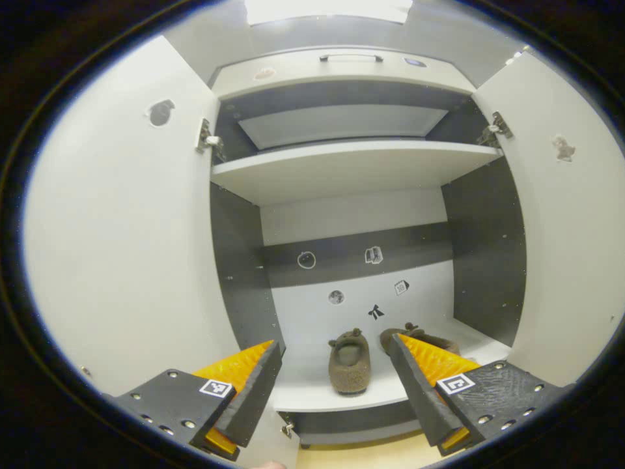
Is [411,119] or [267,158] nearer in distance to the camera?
[267,158]

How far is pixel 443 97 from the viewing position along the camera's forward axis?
0.919 feet

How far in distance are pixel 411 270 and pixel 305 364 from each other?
39.2 centimetres

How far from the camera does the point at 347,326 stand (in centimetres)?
50.2

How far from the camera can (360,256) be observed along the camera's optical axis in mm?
506

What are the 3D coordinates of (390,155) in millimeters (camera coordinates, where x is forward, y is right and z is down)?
(275, 115, -136)

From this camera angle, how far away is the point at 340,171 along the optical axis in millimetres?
334

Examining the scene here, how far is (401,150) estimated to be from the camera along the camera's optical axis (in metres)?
0.256

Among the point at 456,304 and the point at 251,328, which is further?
the point at 456,304

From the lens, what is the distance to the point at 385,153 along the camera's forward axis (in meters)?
0.269

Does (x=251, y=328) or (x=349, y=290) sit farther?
(x=349, y=290)

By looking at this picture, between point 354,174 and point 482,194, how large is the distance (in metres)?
0.289

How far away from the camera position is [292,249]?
509 millimetres

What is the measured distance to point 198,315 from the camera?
7.21 inches

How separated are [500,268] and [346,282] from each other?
378mm

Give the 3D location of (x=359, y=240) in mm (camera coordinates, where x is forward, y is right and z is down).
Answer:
(507, 116, 17)

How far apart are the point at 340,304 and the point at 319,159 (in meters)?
0.402

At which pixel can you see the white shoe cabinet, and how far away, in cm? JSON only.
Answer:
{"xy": [352, 166], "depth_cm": 31.5}
